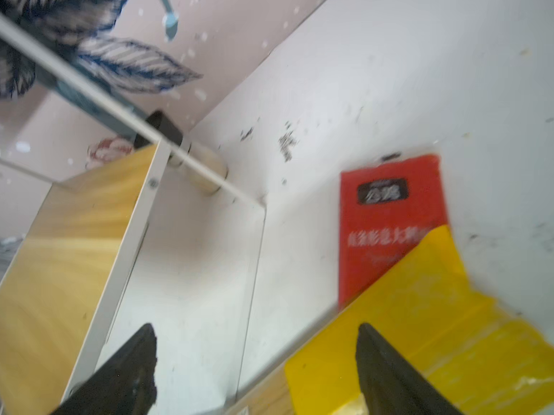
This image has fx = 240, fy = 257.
[request] On the screen, to get to the red pack, which vertical direction does the yellow bag at (416,320) need to take?
[reply] up
[request] Considering only the image, should the red pack be slid left or right to align with the gripper?
[reply] left
[request] From the camera's view, is my hand to the right of the yellow bag at (416,320)?
[reply] no
